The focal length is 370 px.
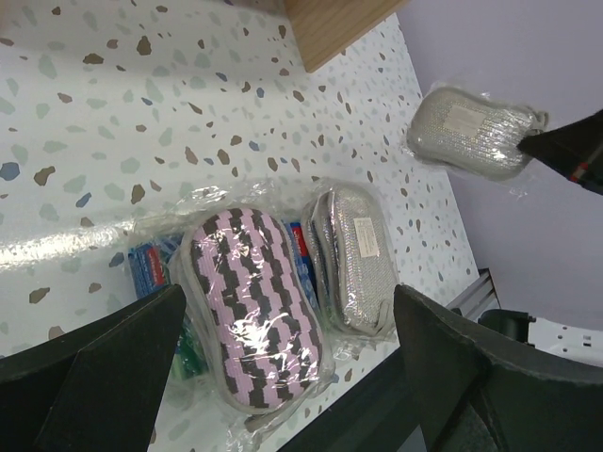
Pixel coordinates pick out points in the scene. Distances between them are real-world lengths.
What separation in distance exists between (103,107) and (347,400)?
42.6 cm

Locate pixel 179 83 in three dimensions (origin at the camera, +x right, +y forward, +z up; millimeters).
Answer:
(-140, 400, 160)

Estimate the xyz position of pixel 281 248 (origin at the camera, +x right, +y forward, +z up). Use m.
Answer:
(-0.021, 0.290, -0.015)

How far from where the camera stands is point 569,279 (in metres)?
0.726

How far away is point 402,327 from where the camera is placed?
133mm

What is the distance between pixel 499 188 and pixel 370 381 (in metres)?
0.515

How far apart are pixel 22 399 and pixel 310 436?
0.409m

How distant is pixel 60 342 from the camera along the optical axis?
8.7 cm

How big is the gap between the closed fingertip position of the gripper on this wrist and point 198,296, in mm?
122

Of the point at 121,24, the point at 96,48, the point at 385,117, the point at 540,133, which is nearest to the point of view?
the point at 96,48

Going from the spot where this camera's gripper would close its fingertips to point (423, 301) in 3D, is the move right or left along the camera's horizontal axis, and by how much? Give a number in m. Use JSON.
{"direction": "right", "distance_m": 0.045}

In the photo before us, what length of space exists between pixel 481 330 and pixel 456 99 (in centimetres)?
39.4

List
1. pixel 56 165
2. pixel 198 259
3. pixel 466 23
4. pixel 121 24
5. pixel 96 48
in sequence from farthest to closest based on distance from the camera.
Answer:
pixel 466 23, pixel 121 24, pixel 96 48, pixel 56 165, pixel 198 259

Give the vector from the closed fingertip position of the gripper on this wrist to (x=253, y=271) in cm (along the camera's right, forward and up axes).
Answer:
(-3.1, 12.0, -0.7)

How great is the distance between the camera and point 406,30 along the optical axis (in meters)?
0.830

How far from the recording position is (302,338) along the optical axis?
28.1 cm

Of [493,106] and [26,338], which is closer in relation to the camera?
[26,338]

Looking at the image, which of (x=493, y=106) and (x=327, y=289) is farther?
(x=493, y=106)

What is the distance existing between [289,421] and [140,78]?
395 millimetres

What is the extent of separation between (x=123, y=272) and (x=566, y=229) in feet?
2.535

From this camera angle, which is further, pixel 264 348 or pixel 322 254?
pixel 322 254

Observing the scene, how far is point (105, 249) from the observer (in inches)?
12.41

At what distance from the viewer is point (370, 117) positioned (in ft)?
2.122

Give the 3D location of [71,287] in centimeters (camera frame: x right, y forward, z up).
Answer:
(-19.0, 29.1, -4.7)

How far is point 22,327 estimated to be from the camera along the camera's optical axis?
26.6cm

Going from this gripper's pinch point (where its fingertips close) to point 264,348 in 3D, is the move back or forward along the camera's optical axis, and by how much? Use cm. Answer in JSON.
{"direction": "forward", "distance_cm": 11.2}

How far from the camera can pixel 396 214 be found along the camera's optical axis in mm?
636
